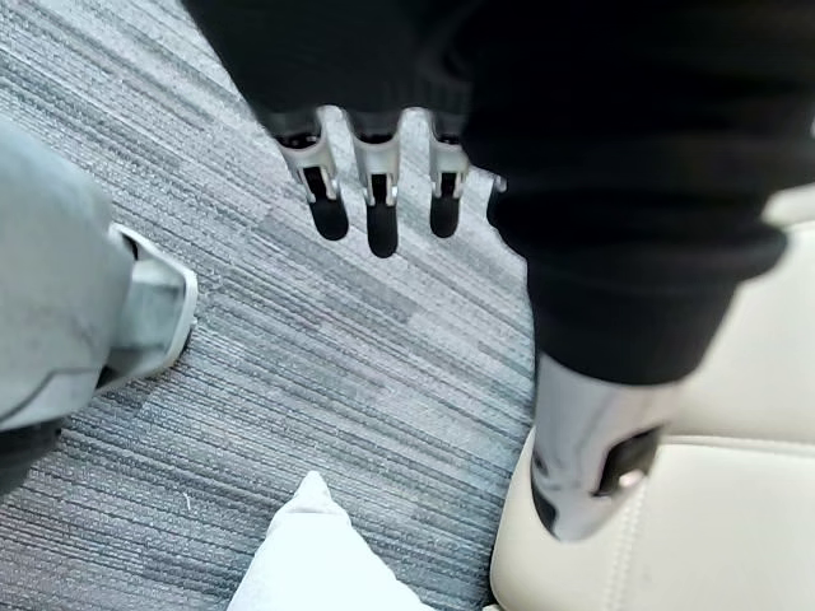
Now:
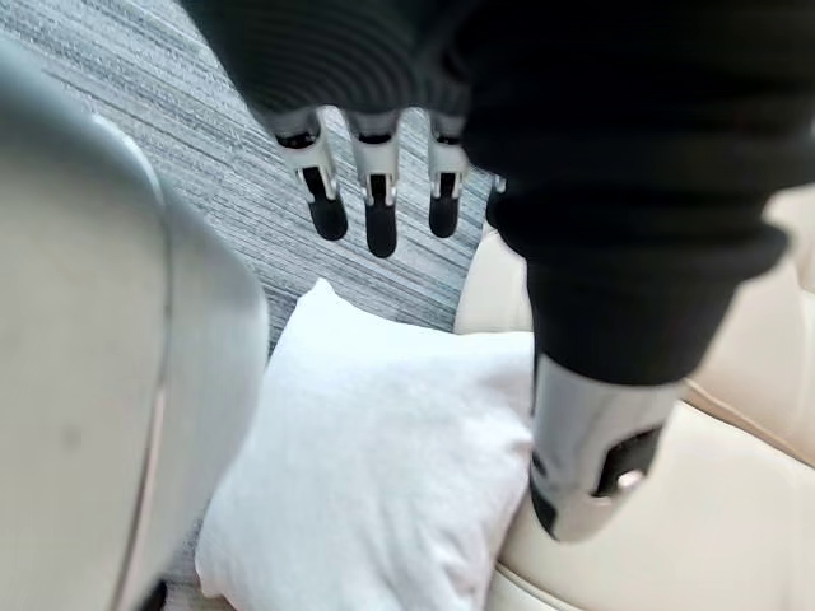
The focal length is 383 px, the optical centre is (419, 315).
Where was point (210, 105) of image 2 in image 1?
[181, 238]
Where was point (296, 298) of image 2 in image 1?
[272, 510]
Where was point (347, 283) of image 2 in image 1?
[349, 476]
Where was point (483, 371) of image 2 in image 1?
out of view
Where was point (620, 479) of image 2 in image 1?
on the gripper
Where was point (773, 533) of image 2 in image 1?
out of view
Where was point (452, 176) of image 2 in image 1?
on the gripper
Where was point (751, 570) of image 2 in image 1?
out of view
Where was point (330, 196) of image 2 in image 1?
on the gripper
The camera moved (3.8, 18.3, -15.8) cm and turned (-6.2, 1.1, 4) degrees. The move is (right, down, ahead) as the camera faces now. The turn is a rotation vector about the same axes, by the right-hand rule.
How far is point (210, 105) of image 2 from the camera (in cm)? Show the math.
Match in image 1: (181, 238)
Lens distortion: small
Corrected for the turn = (181, 238) rotated by (6.2, -1.1, -4) degrees = (158, 210)
Disparity in y = 210 − 105 = 105 px
Pixels from centre = 210 − 315 = -105 px
Depth = (focal length × move down − pixels from centre × move ahead) ÷ disparity = (383 × 18.3 − (-105) × (-15.8)) ÷ 105 = (7008.9 − 1659) ÷ 105 = 5349.9 ÷ 105 = 51.0 cm
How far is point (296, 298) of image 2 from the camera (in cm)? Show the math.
Match in image 1: (272, 510)
Lens distortion: small
Corrected for the turn = (272, 510) rotated by (6.2, -1.1, -4) degrees = (283, 471)
Disparity in y = 471 − 298 = 173 px
Pixels from centre = 471 − 315 = 156 px
Depth = (focal length × move down − pixels from centre × move ahead) ÷ disparity = (383 × 18.3 − 156 × (-15.8)) ÷ 173 = (7008.9 − (-2464.8)) ÷ 173 = 9473.7 ÷ 173 = 54.8 cm
